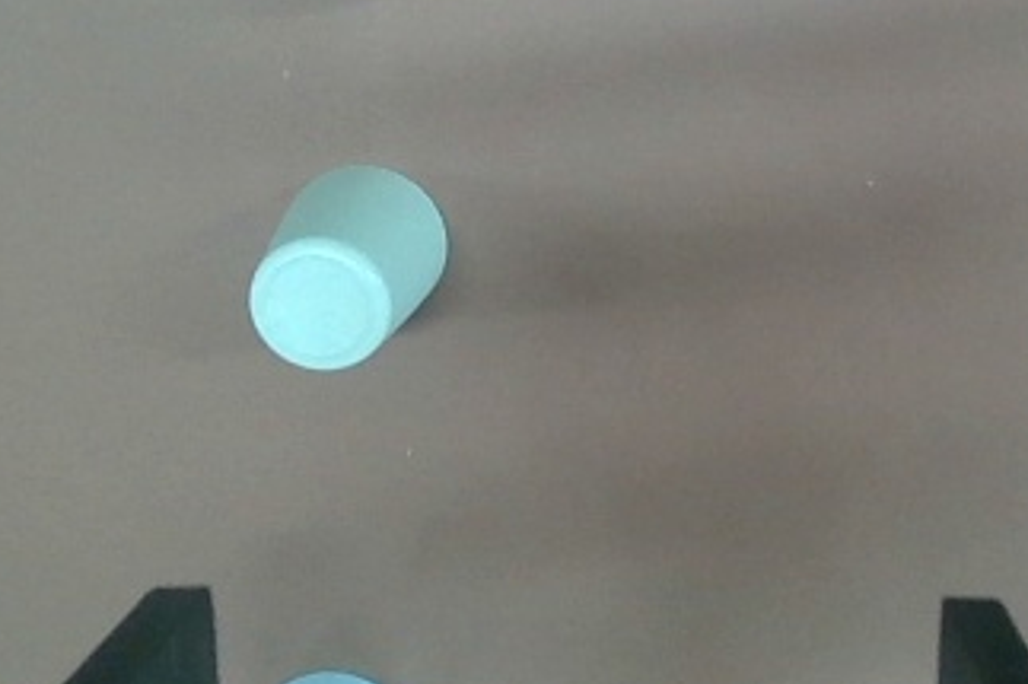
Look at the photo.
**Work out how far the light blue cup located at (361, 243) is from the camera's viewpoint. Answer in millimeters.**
Estimated at 487 millimeters.

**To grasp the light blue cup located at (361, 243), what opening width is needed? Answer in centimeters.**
Best guess: 6.7 centimeters.

